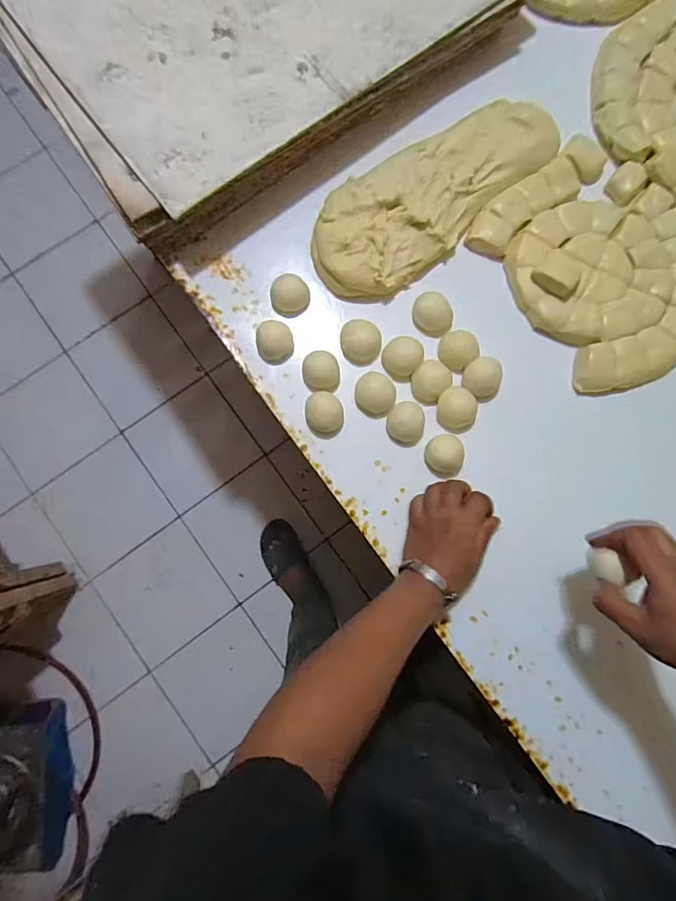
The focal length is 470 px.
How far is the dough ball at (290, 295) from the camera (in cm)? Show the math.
Edge pixels: (289, 273), (289, 318)
Real size ≈ 5.6 cm
Apparent size = 318 − 273 = 45 px
Depth = focal length × real size ÷ apparent size = 470 × 5.6 ÷ 45 = 58.5 cm
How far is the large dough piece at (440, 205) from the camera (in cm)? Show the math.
Edge pixels: (318, 274), (549, 114)
Real size ≈ 35.7 cm
Apparent size = √((549 − 318)² + (274 − 114)²) = 281 px
Depth = focal length × real size ÷ apparent size = 470 × 35.7 ÷ 281 = 59.7 cm
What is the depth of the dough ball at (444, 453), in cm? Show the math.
Edge pixels: (444, 433), (444, 478)
Real size ≈ 5.4 cm
Apparent size = 478 − 433 = 45 px
Depth = focal length × real size ÷ apparent size = 470 × 5.4 ÷ 45 = 56.4 cm
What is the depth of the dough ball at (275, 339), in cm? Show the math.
Edge pixels: (274, 319), (274, 365)
Real size ≈ 5.6 cm
Apparent size = 365 − 319 = 46 px
Depth = focal length × real size ÷ apparent size = 470 × 5.6 ÷ 46 = 57.2 cm
